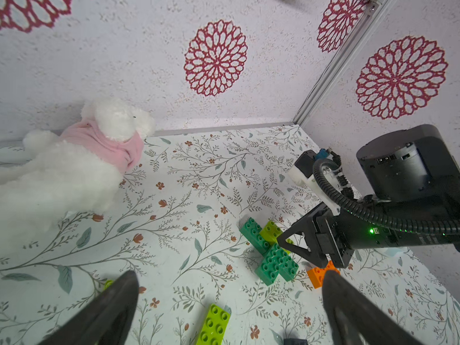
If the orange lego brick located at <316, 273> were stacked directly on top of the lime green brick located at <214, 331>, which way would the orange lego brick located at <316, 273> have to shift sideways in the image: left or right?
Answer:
left
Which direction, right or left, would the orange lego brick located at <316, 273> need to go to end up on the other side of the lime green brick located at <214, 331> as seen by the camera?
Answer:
left
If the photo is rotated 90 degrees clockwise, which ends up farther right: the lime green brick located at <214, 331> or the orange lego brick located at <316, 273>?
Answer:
the orange lego brick
